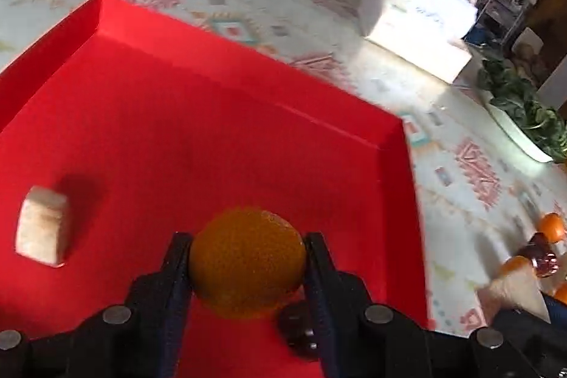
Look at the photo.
**Question:** Measure the width of the round orange tangerine from the image. Answer in meters. Digits only.
**Answer:** 0.033

**Question:** depth from camera for the round orange tangerine
Answer in meters. Digits only.
**Answer:** 0.096

**Question:** Depth of the shallow red tray from the viewer, in meters? Digits only.
**Answer:** 0.217

**Question:** What's the straight distance from the shallow red tray at pixel column 397, row 198 over to the round orange tangerine at pixel column 248, row 268, in meters? Digits only.
**Answer:** 0.151

